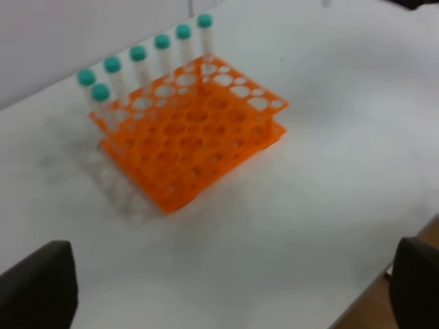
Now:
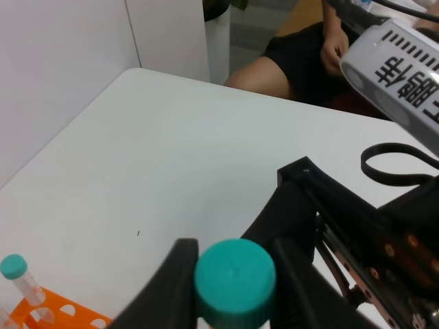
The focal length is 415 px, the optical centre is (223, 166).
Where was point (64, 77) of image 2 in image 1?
out of view
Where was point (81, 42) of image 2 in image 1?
out of view
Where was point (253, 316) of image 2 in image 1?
moved
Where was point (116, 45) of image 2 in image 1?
out of view
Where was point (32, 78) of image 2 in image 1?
out of view
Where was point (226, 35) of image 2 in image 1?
out of view
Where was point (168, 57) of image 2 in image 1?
out of view
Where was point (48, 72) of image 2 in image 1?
out of view
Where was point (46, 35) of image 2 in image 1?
out of view
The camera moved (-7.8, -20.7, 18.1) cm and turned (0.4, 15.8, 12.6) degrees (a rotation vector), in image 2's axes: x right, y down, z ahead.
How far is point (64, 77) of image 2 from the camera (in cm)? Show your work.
In image 1: out of view, so can't triangulate
Depth ≈ 62.7 cm
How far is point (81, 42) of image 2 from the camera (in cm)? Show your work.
In image 1: out of view, so can't triangulate
Depth ≈ 63.9 cm
